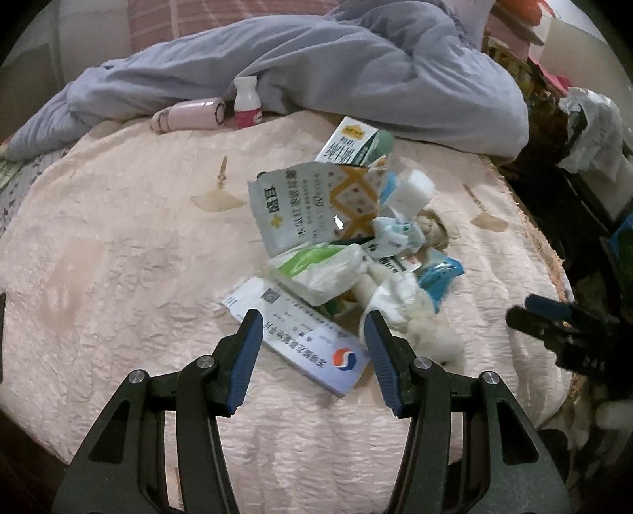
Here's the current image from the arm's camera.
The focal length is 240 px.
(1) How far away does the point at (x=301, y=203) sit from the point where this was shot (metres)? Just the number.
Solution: 0.213
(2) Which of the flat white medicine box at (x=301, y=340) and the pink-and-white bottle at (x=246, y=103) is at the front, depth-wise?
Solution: flat white medicine box
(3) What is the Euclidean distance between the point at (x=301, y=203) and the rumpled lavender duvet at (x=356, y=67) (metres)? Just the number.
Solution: 0.275
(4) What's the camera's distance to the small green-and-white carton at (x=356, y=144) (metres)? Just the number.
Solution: 0.259
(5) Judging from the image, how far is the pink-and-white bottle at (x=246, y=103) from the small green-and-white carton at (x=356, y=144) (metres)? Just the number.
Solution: 0.232
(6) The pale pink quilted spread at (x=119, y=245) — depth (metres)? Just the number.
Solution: 0.227
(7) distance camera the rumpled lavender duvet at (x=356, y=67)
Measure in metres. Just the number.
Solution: 0.293
